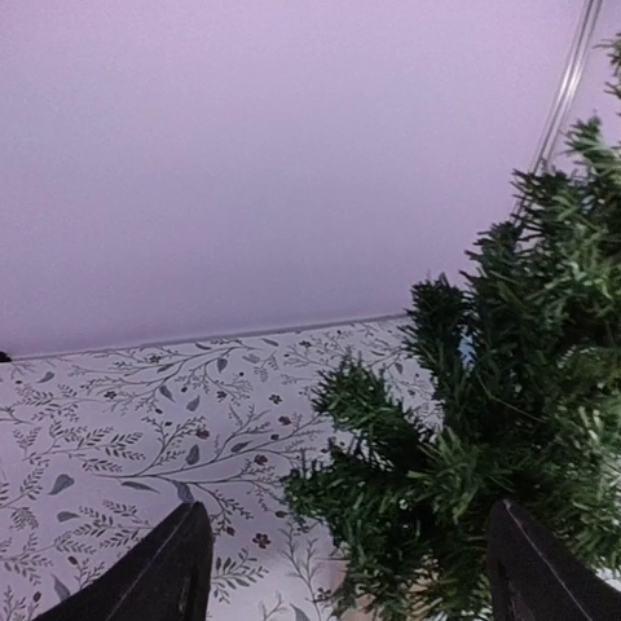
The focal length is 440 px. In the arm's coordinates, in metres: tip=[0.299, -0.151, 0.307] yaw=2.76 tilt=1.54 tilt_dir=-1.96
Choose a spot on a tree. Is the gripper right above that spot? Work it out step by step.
Tree: pixel (568, 387)
Going straight down, the gripper lands: below the picture
Offset right in the picture ~ 0.088 m
Offset up in the picture ~ 0.066 m
Picture right, in the arm's axes = (cos(yaw), sin(yaw)) = (cos(2.76), sin(2.76)) = (-0.928, 0.372)
Picture up, in the arm's axes = (-sin(yaw), cos(yaw)) = (-0.372, -0.928)
Move = offset right * picture right + offset up * picture up = 0.088 * (-0.928, 0.372) + 0.066 * (-0.372, -0.928) = (-0.106, -0.029) m
New position = tip + move = (0.299, -0.151) + (-0.106, -0.029) = (0.193, -0.180) m
Length of the move = sqrt((-0.106)**2 + (-0.029)**2) = 0.110 m
Lined up (within 0.02 m)? 0.110 >= 0.02, so no
